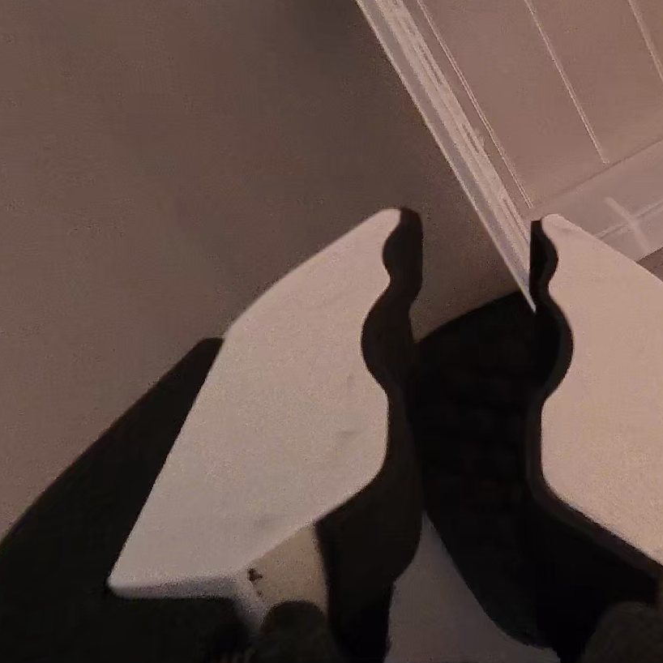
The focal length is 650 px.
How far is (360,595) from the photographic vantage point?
7.9 centimetres

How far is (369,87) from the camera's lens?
9.25 inches

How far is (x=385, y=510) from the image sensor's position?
0.243 ft

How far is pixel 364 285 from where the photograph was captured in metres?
0.105

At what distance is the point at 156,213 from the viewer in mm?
262

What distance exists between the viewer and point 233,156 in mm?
250

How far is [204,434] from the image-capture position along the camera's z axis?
0.086m

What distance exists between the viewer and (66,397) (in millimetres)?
296

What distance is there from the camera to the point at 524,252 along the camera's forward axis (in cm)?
16.5
